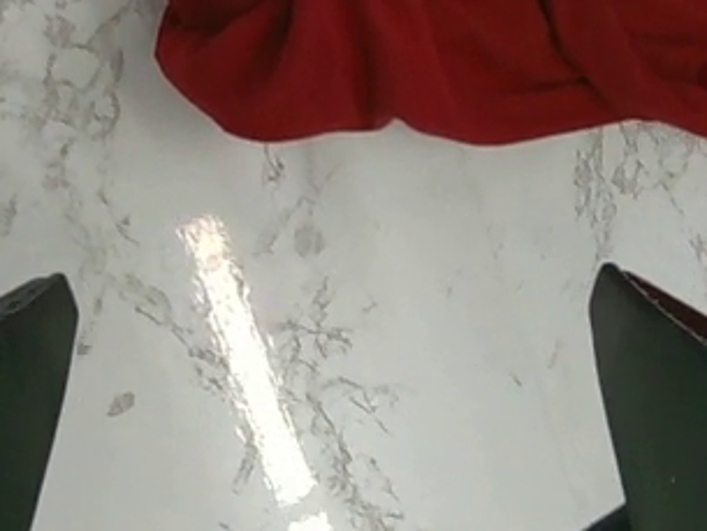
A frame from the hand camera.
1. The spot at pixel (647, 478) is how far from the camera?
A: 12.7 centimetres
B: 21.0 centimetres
A
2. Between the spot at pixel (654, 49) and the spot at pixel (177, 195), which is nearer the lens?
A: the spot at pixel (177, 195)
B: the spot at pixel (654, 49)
A
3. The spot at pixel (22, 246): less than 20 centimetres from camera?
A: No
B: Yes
A
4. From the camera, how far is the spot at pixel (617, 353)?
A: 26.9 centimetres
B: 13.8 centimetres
B
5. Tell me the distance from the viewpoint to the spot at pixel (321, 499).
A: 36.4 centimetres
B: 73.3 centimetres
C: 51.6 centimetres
A
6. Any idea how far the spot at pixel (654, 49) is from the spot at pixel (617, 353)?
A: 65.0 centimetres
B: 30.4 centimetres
B
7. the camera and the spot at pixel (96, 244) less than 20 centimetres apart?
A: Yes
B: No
B
